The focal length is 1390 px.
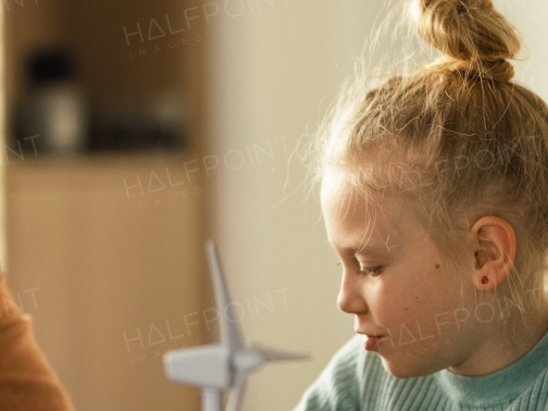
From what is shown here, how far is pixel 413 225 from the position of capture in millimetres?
1279

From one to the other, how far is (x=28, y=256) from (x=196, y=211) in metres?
0.43

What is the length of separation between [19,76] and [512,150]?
2147 millimetres

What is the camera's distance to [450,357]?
128cm

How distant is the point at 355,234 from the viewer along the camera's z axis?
1.28 meters

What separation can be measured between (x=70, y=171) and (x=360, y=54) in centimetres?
68

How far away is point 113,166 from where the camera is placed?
3.12 metres

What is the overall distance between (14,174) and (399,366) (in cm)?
185

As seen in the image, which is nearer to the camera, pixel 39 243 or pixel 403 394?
pixel 403 394

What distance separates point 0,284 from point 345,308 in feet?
1.73

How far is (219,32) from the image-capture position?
10.6 feet

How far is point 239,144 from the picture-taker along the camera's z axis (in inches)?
125

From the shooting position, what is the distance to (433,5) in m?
1.34

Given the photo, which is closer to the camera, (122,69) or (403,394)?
(403,394)

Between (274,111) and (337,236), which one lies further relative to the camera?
(274,111)

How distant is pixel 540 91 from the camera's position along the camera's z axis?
2752 mm

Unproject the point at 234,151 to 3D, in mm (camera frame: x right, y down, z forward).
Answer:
(-91, -123, 3185)

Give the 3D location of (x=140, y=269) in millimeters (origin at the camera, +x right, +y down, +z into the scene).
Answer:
(-300, 144, 3127)

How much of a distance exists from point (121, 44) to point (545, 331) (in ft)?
7.28

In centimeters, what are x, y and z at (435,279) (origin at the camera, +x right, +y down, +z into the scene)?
(14, 7, 127)

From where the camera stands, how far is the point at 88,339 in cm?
305
